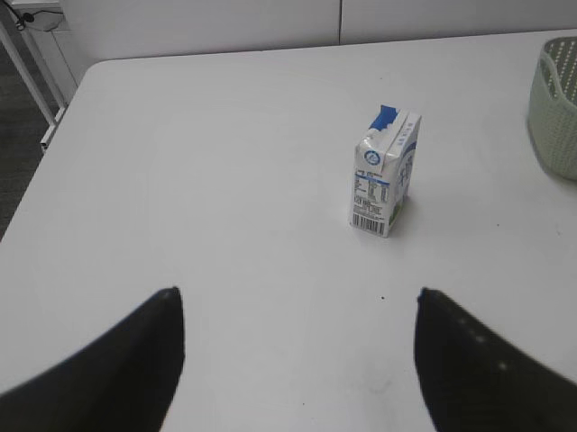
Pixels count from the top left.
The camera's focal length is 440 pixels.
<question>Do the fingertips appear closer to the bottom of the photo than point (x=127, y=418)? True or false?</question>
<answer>False.</answer>
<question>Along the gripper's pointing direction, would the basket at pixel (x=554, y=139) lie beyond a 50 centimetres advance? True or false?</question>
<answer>false</answer>
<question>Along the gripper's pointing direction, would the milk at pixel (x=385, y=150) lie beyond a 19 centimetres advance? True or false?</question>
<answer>true</answer>
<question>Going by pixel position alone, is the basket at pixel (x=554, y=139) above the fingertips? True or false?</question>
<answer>True.</answer>
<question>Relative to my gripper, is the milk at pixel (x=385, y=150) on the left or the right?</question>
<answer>Easy: right.</answer>
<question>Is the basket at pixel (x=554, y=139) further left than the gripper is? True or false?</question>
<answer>false</answer>
